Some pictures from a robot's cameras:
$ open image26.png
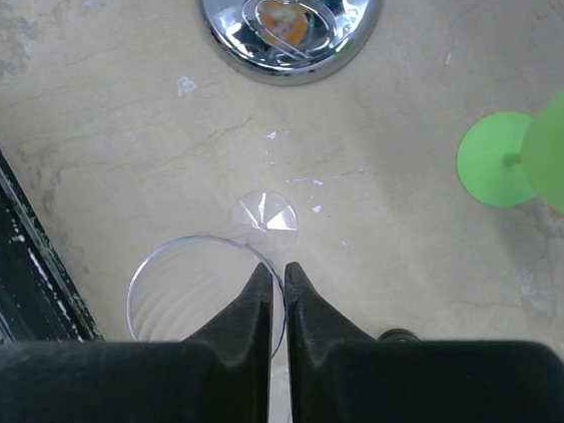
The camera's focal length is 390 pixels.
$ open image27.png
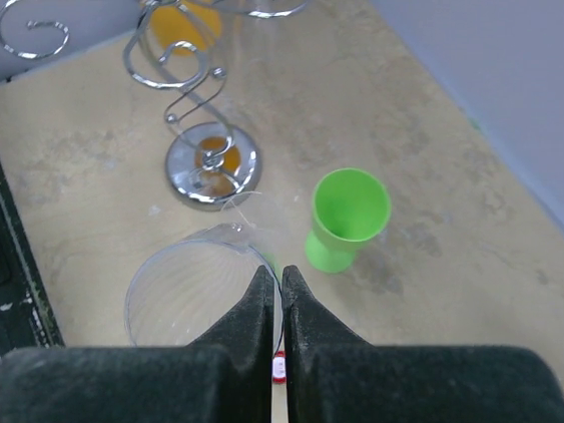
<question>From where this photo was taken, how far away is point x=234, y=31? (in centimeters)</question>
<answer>72.8 cm.</answer>
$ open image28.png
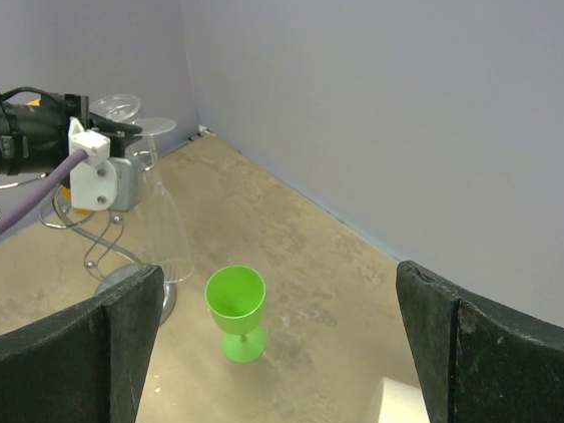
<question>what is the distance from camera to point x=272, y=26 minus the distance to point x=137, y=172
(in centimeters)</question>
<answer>42.2 cm.</answer>
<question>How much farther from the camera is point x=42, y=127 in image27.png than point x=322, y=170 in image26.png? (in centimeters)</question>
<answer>31.2 cm.</answer>
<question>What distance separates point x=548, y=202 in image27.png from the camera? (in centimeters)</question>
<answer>60.9 cm.</answer>
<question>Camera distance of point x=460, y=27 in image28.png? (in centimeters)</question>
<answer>50.0 cm.</answer>
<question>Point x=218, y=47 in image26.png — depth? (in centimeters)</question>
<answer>32.9 cm.</answer>
